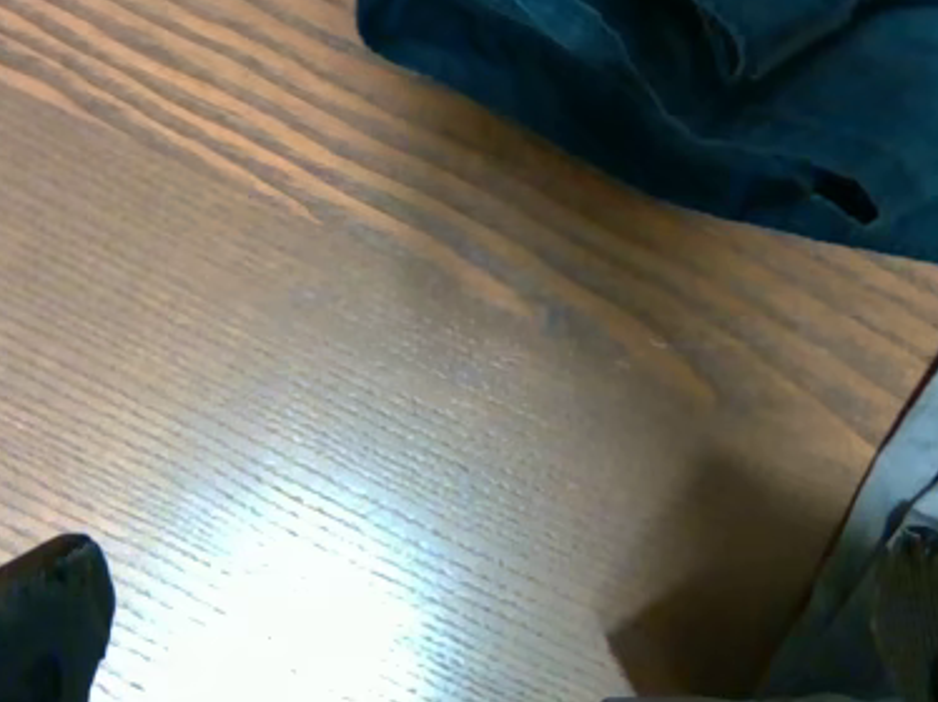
Input: L/R offset to the cloth located at [826, 31] from the tips? Use cm. A rough figure will do. Digits only. Count right as positive.
Output: 8
Input: wrist camera vertical offset from the tool axis to the cloth located at [826, 31]
Use cm. A rough figure will do. Digits only. Use signs: + is up.
Output: 4
Input: Is the cloth located at [826, 31] still farther away than 28cm along the line the tool tip is pointing?
Output: No
